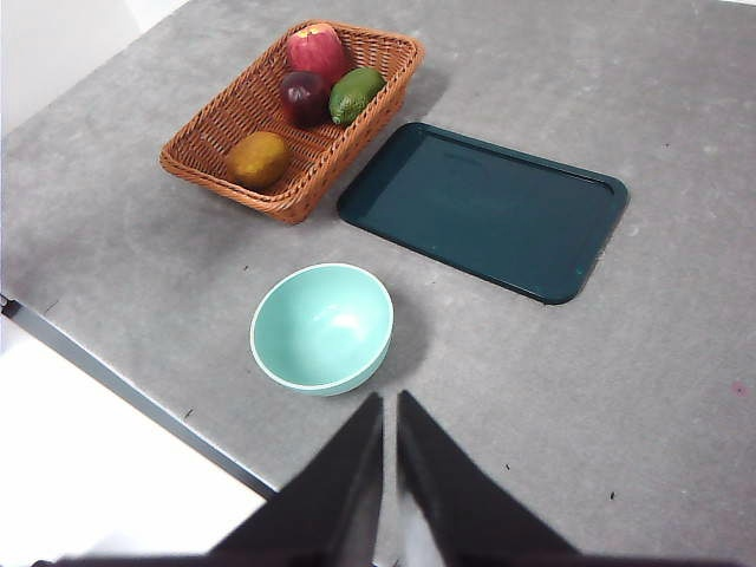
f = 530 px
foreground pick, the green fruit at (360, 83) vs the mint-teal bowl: mint-teal bowl
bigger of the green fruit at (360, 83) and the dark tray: dark tray
